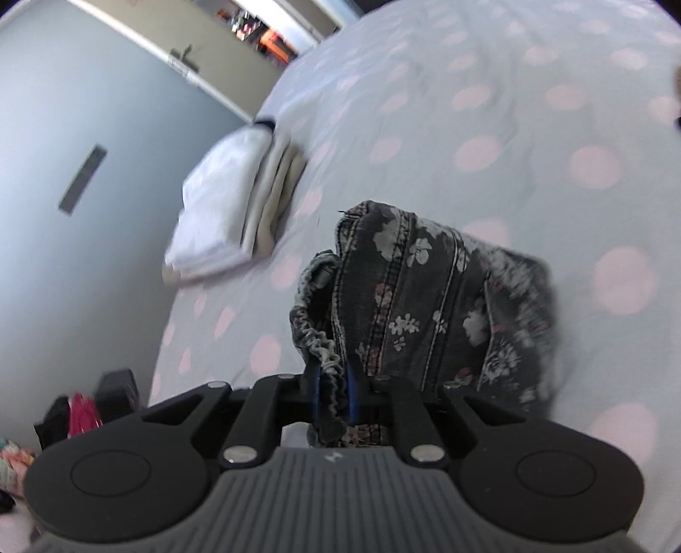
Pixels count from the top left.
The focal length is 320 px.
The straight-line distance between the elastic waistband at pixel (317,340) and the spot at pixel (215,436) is 6.9 centimetres.
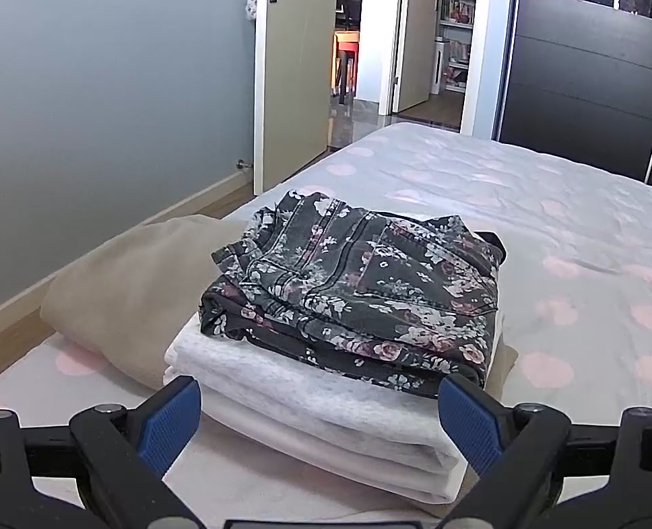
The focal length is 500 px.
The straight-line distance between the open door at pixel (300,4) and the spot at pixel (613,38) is 139.8 centimetres.
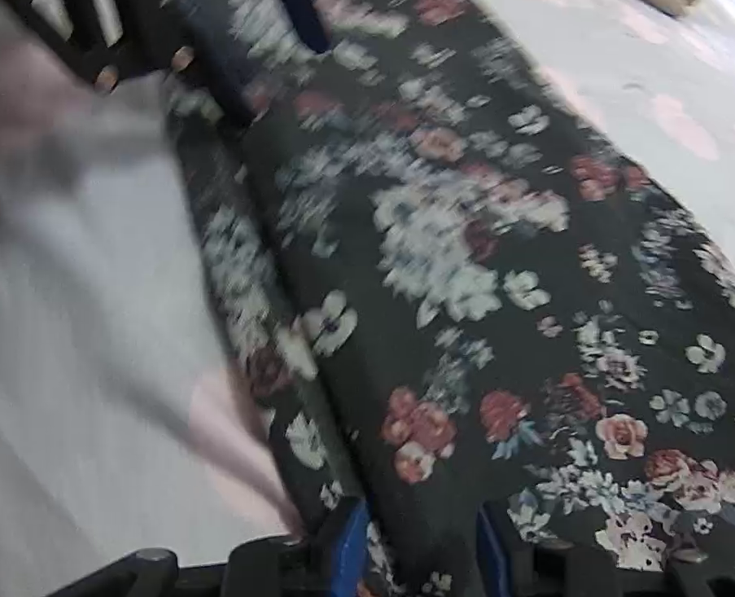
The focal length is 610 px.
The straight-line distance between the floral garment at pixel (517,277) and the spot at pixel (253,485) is 12.5 centimetres.
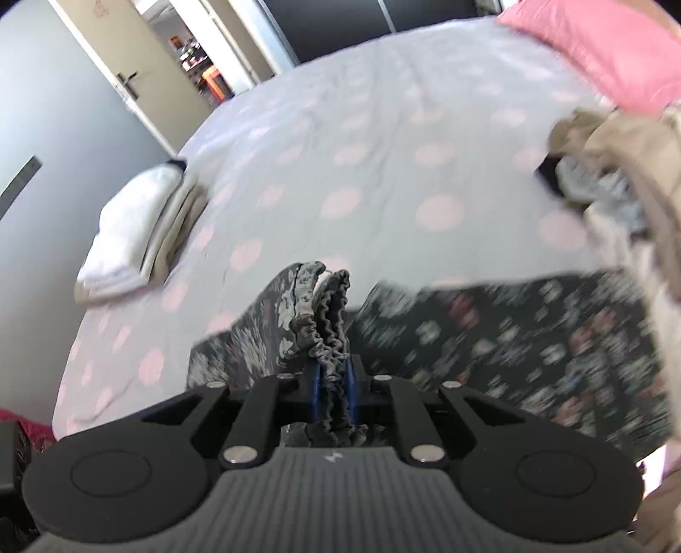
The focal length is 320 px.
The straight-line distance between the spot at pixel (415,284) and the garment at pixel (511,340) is 14.4 centimetres.
